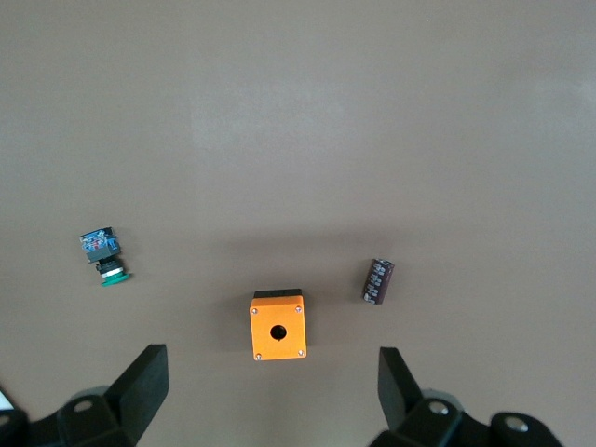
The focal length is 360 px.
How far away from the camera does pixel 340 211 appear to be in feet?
1.718

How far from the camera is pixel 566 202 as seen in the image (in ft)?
1.743

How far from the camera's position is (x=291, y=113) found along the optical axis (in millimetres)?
499

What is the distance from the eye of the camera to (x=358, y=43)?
487 mm

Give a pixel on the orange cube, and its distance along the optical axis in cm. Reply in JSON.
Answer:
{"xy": [279, 344], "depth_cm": 48.8}

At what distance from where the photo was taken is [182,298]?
21.19 inches

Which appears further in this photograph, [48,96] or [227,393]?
[227,393]

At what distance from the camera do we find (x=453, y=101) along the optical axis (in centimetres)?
50.3

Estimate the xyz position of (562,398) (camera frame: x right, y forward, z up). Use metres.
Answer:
(0.429, 0.584, -0.283)

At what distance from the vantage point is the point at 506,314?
557 millimetres

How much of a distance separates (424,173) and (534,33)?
24.0cm

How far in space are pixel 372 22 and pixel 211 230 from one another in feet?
1.191

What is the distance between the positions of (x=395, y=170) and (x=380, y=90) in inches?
4.44

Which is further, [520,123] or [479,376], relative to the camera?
[479,376]

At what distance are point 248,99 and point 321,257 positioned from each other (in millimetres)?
247

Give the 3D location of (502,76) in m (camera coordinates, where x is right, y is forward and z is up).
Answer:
(0.283, 0.499, 0.207)

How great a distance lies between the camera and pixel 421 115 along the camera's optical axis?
1.656 feet
